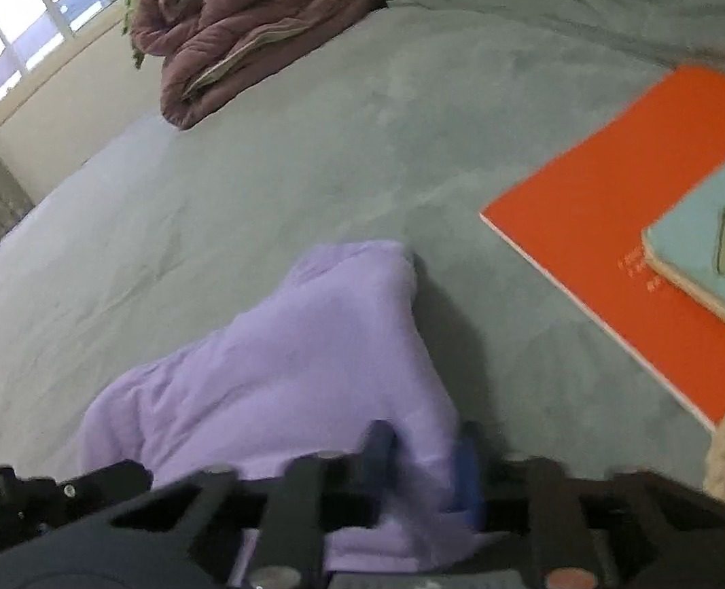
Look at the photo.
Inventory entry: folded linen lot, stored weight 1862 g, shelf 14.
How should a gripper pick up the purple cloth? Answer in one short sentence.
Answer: Pinch a raised fold of the fabric gently and lift it slowly.
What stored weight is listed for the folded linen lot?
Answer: 1862 g
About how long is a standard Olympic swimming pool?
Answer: 50 metres
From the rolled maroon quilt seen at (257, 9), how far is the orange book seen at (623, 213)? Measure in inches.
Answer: 31.3 in.
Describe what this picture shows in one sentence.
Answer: A black gripper is over a folded purple cloth on a grey-green fabric surface, with an orange book to the right and a bundled maroon quilt at the back.
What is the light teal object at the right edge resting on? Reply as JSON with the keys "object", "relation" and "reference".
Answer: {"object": "light teal object", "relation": "on", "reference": "orange book"}
